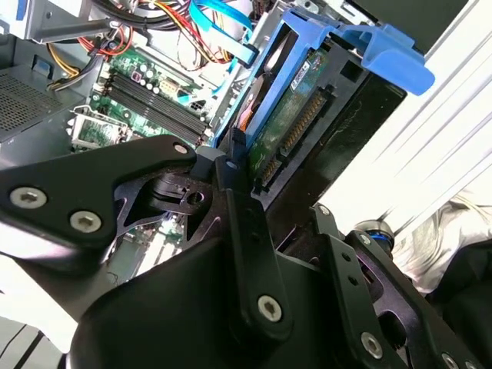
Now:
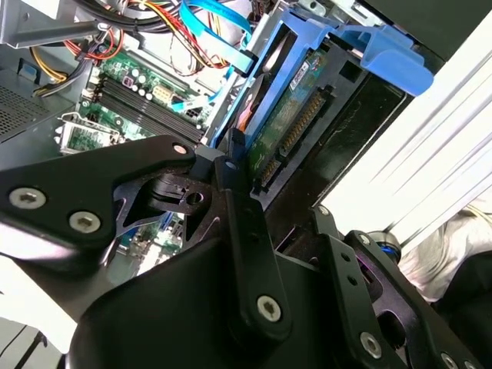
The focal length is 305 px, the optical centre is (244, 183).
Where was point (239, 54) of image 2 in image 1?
[242, 47]
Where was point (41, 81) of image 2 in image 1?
[54, 76]
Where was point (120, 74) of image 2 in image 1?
[129, 69]
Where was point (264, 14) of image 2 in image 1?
[264, 13]
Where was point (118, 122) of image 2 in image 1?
[126, 115]
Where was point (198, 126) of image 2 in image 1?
[202, 118]
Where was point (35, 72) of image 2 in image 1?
[49, 68]
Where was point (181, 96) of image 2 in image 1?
[186, 90]
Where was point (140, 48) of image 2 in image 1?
[148, 44]
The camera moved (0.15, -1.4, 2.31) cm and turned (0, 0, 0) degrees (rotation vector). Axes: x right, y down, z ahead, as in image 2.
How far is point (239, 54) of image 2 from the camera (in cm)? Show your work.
Match in image 1: (242, 47)
Lens distortion: small
Without the rotation = (242, 47) rotated by (0, 0, 0) degrees = (242, 47)
Parallax in y = 47 − 54 = -7 px, too small to triangulate
Estimated depth ≈ 16.5 cm
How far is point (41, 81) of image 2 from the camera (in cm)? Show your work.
Match in image 1: (54, 76)
Lens distortion: small
Without the rotation = (54, 76) rotated by (0, 0, 0) degrees = (54, 76)
Parallax in x = 54 − 41 = 13 px
Pixels from centre = 54 − 244 = -190 px
Depth = (focal length × move right − pixels from centre × move ahead) / parallax = (305 × 0.15 − (-190) × 2.31) / 13 = (45.75 − (-438.9)) / 13 = 484.65 / 13 = 37.3 cm
